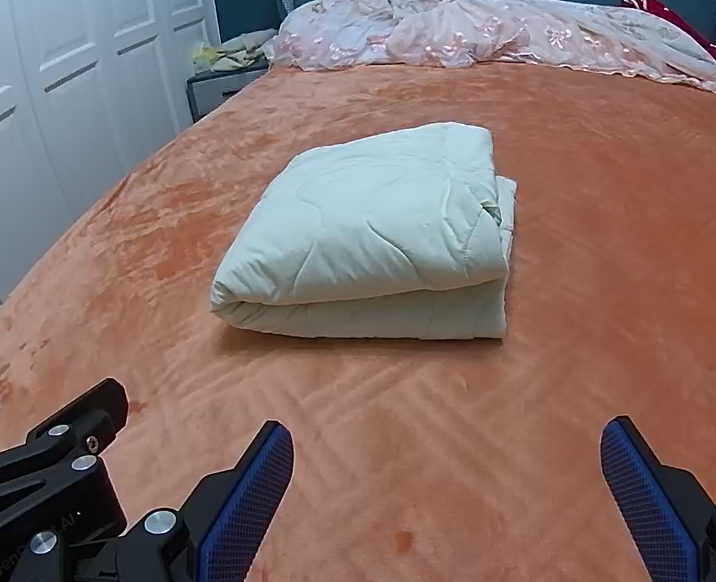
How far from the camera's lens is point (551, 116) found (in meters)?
0.81

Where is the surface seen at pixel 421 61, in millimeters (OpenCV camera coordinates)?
(163, -684, 1247)

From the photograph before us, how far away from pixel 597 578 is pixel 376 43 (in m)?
1.47

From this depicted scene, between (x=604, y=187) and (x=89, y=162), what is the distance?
153.7 centimetres

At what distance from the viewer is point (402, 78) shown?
114.2cm

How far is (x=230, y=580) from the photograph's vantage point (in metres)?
0.08

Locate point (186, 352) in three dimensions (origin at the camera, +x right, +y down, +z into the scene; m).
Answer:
(-0.167, 0.056, 0.419)

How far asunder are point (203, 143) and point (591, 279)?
0.81 metres

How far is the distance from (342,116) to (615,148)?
0.54 m

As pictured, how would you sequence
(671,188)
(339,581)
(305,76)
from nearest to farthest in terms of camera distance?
(339,581) < (671,188) < (305,76)

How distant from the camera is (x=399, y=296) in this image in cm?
37.0

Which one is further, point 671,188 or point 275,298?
point 671,188

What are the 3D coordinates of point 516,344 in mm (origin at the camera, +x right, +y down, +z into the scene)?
(132, 45, 366)

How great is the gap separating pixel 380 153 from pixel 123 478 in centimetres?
38.5

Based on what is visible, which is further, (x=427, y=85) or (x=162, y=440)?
(x=427, y=85)

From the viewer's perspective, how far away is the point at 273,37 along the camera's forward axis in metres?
1.73

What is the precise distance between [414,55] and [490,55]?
0.744ft

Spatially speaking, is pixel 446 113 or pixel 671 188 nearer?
pixel 671 188

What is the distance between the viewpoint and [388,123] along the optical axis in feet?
2.79

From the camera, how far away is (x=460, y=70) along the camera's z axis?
3.815 feet

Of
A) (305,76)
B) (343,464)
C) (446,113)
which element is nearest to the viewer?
(343,464)

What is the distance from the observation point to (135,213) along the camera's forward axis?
2.260 feet

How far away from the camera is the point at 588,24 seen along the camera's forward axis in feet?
3.82
